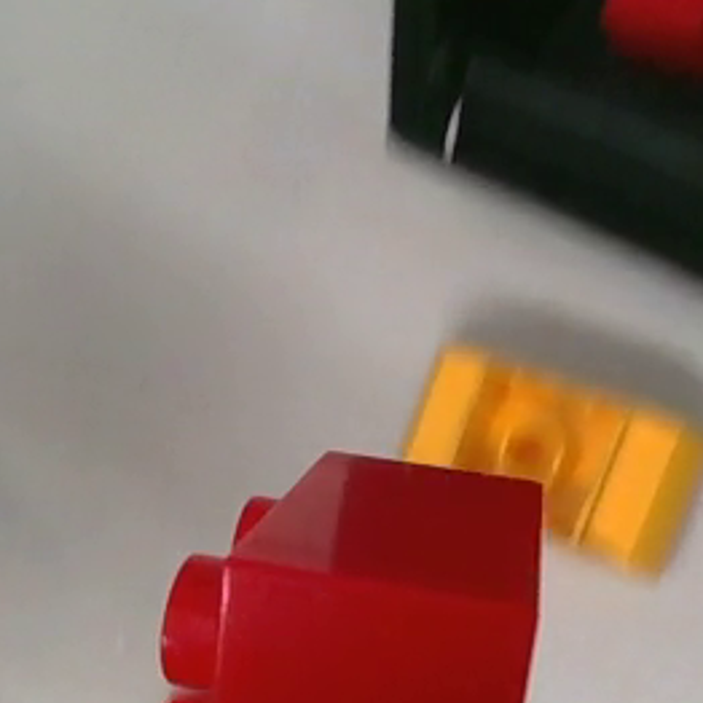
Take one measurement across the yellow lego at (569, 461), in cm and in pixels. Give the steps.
True size ≈ 5.9 cm
Edge pixels: (423, 406), (689, 507)
Size in pixels = sqrt((689 - 423)^2 + (507 - 406)^2) = 285 px
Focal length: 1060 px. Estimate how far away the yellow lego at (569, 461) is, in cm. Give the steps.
Depth = focal length * true size / size in pixels = 1060 * 5.9 / 285 = 21.9 cm
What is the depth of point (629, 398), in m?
0.231
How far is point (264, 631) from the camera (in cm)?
6.2
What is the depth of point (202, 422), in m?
0.277
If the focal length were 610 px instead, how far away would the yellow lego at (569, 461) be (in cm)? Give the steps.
Depth = focal length * true size / size in pixels = 610 * 5.9 / 285 = 12.6 cm
